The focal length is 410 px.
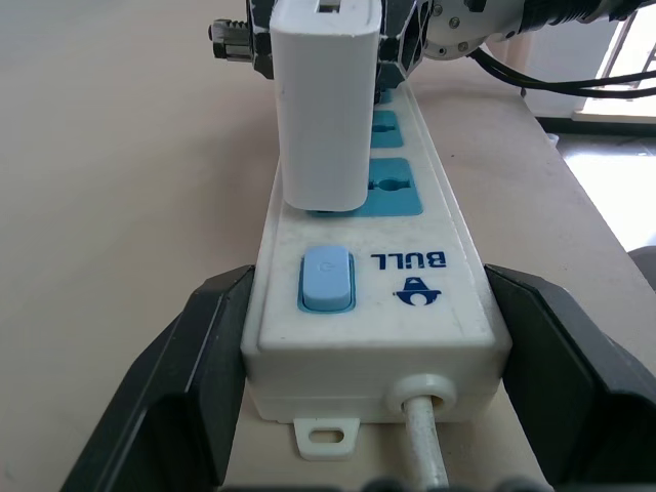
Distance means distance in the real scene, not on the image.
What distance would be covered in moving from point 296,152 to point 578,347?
7.1cm

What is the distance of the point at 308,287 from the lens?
0.090 meters

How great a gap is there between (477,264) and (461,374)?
2.8 cm

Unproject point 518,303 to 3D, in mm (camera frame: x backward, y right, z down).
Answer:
(-84, 39, 12)

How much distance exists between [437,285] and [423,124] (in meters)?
0.089

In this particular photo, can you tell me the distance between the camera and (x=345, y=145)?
0.098 meters

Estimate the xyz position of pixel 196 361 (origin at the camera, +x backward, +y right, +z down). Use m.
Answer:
(-0.065, -0.021, 0.018)

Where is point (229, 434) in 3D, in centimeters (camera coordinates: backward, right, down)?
(-7.7, -1.9, 3.6)

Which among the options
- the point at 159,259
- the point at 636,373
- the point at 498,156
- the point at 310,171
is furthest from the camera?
the point at 498,156

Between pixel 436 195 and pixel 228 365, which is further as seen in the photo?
pixel 436 195

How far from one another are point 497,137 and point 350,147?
16.6 centimetres

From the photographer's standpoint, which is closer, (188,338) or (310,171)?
(188,338)

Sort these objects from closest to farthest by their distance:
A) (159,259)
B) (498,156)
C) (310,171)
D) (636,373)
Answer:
(636,373), (310,171), (159,259), (498,156)

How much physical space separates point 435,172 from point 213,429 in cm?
10.2

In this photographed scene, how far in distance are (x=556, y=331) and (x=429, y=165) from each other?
0.080 meters

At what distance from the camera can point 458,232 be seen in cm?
10.9

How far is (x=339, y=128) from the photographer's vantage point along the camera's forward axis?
0.094 meters

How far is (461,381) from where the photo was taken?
3.44 inches

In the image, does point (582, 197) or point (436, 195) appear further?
point (582, 197)

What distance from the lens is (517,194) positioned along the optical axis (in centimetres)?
18.7

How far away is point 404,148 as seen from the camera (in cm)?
14.6

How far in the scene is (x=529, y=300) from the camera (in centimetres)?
7.9

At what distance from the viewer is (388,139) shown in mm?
150
